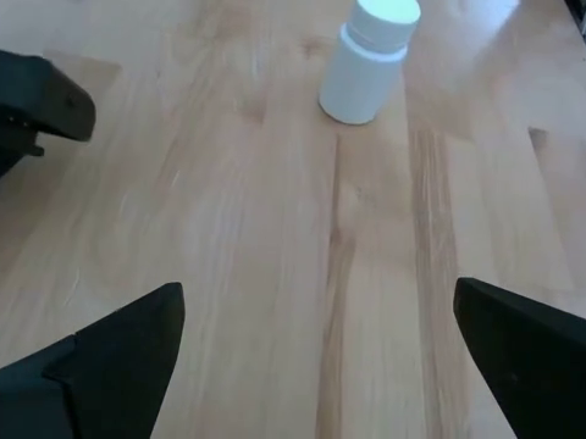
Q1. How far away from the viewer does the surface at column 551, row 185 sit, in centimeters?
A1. I'd estimate 26.3 centimeters.

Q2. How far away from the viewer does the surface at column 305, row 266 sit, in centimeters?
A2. I'd estimate 19.5 centimeters.

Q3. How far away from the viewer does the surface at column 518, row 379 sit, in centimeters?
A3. I'd estimate 8.3 centimeters.

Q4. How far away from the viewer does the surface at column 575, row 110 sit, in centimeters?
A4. I'd estimate 31.6 centimeters.

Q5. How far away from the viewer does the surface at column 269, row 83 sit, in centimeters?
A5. I'd estimate 26.1 centimeters.

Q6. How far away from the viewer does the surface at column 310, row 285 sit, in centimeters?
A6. I'd estimate 19.0 centimeters.

